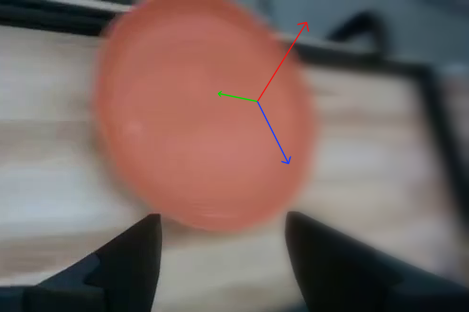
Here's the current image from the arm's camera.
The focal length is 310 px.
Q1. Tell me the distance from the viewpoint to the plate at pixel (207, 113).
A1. About 35.2 cm.

